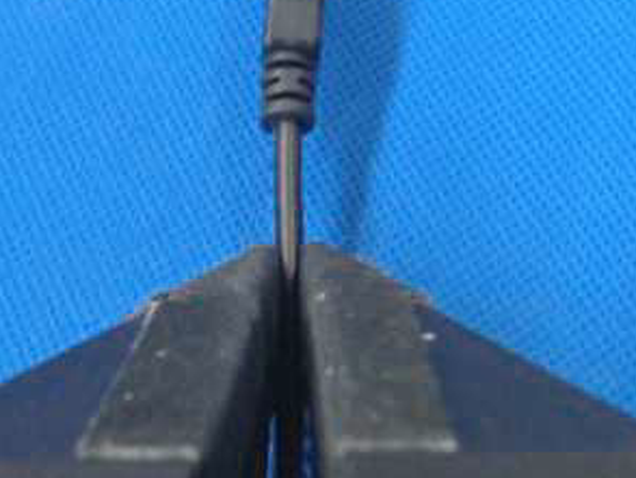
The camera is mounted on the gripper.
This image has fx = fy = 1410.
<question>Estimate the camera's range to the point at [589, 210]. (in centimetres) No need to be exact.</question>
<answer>about 18 cm</answer>
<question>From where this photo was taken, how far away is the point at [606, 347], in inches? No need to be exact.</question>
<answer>about 7 in</answer>
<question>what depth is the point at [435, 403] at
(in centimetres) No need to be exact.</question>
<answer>about 10 cm</answer>
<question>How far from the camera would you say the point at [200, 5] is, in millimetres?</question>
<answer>about 191 mm</answer>
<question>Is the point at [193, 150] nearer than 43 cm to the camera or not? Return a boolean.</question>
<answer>true</answer>
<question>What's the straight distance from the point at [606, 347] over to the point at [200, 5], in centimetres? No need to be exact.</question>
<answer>about 7 cm</answer>
